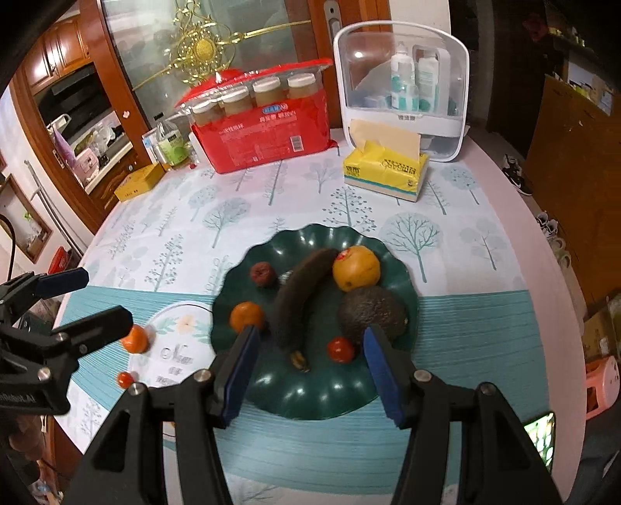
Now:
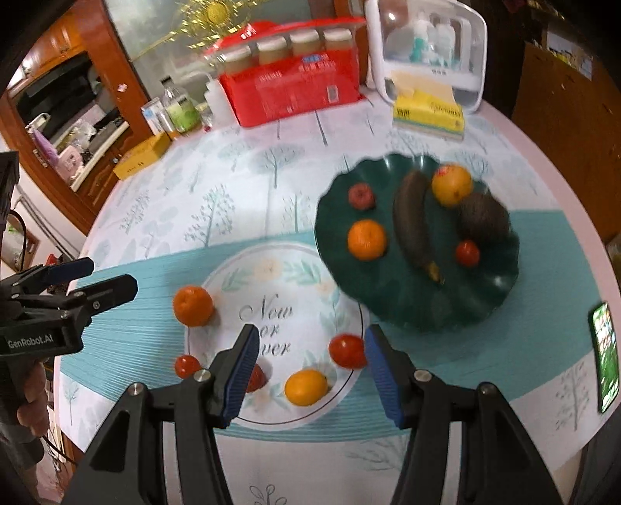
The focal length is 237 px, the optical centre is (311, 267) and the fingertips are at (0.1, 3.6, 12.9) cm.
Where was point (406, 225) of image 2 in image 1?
[277, 315]
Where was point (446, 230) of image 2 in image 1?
[333, 318]
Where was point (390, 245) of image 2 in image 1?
[269, 327]
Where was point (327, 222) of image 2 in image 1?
[227, 295]
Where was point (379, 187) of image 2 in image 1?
[290, 260]
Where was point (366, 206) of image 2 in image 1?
[262, 284]
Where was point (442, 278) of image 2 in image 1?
[306, 368]
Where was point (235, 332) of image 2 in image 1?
[156, 366]
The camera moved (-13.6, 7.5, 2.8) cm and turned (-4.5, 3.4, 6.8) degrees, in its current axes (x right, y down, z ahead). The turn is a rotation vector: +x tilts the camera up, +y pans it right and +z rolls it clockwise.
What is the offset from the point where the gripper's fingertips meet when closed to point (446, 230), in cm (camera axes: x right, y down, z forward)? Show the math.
Match in image 1: (333, 318)
Lens distortion: too large to triangulate
Depth by eye ≈ 23.8 cm
Right of the camera ≈ 15.5 cm
Down from the camera ≈ -4.2 cm
Offset = (right, down, depth) - fingertips = (15.5, -4.2, 23.8) - (0.1, 3.6, 12.9) = (15.4, -7.8, 10.9) cm
Between the fingers? no
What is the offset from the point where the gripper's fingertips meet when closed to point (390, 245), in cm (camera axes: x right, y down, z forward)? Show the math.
Match in image 1: (269, 327)
Lens distortion: small
Corrected for the turn = (269, 327) rotated by (4.5, -3.4, -6.8) degrees = (262, 313)
Parallax in x = 262 - 390 = -128 px
Pixels from centre = 262 - 311 = -49 px
Depth = (focal length · move right - pixels from centre · move ahead) / parallax = (237 · (-13.6) - (-49) · 2.8) / (-128) = (-3223.2 - (-137.2)) / (-128) = -3086 / (-128) = 24.1 cm
Right of the camera ≈ 8.4 cm
Down from the camera ≈ -2.3 cm
Offset = (right, down, depth) - fingertips = (8.4, -2.3, 24.1) - (0.1, 3.6, 12.9) = (8.3, -5.9, 11.2) cm
Between the fingers? no
